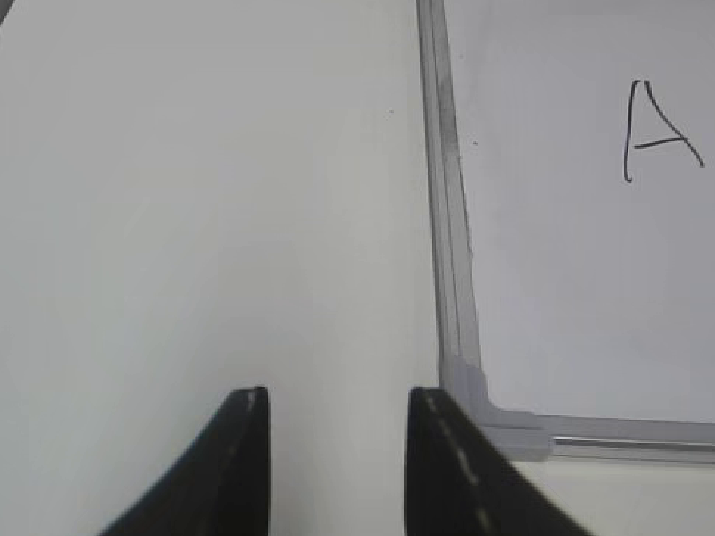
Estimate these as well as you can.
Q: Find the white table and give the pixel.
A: column 165, row 186
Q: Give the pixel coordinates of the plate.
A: Not in this picture
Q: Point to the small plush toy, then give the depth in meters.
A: Small plush toy not found
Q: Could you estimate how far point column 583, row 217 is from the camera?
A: 0.45 meters
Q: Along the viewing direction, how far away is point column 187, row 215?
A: 0.43 meters
